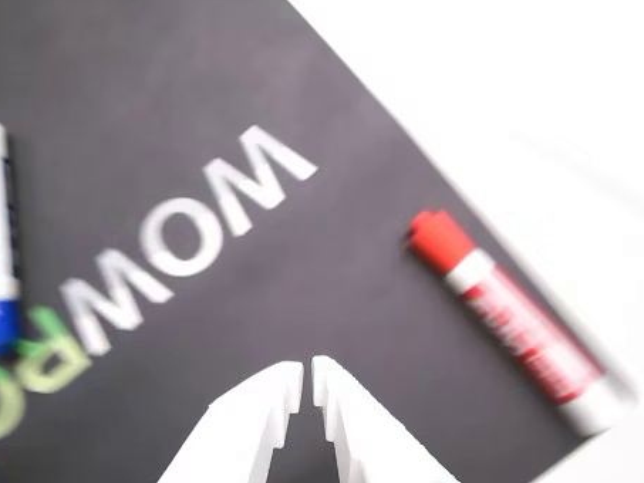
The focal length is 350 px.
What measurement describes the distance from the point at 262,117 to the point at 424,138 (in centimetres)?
8.5

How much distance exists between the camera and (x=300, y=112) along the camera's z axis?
19.4 cm

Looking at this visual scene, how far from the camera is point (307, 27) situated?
0.20m

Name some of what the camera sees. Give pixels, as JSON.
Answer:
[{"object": "red marker", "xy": [518, 323]}]

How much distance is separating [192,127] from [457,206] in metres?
0.14

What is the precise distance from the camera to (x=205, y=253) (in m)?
0.18

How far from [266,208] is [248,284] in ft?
0.14

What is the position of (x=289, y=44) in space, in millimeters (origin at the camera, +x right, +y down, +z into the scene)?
(-19, -105, 200)

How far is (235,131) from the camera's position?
19.0cm

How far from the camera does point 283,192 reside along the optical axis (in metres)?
0.19

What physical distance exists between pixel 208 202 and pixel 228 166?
2.2 cm

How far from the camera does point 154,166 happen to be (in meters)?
0.18

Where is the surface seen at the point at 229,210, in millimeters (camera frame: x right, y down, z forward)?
(-49, -16, 183)

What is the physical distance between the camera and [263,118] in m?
0.19

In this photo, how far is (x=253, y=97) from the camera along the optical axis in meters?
0.19
